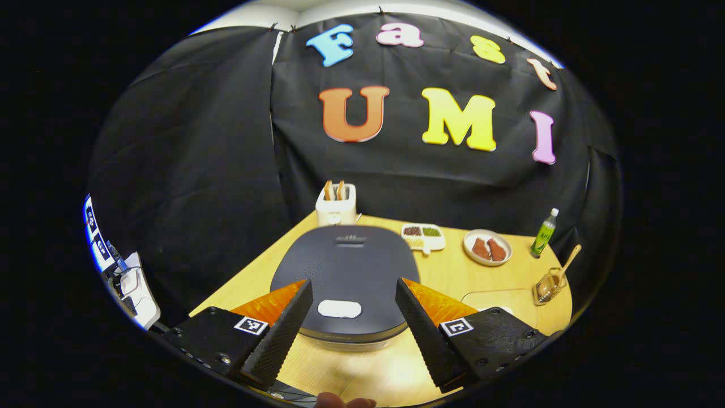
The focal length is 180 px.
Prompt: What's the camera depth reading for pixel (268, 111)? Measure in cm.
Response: Somewhere near 69.3 cm.

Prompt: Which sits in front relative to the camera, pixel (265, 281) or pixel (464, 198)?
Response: It looks like pixel (265, 281) is nearer.

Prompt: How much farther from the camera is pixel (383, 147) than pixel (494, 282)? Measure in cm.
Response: 36.4 cm.

